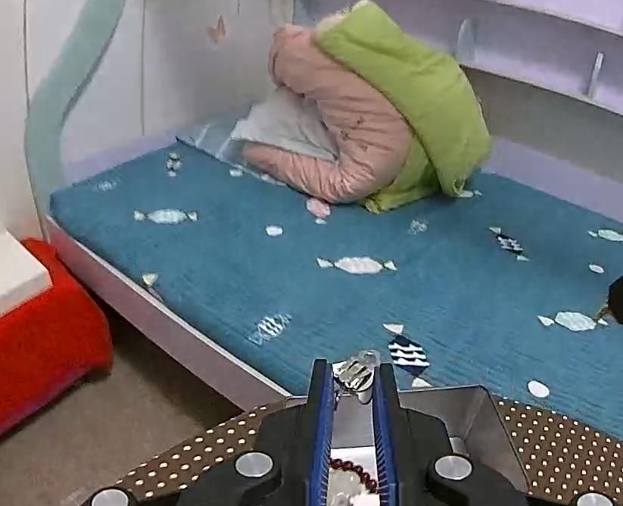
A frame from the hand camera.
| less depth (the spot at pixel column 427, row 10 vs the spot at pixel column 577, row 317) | The spot at pixel column 577, row 317 |
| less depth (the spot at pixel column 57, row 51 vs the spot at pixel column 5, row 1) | The spot at pixel column 5, row 1 |
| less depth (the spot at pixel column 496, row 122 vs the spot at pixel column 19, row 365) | The spot at pixel column 19, row 365 |
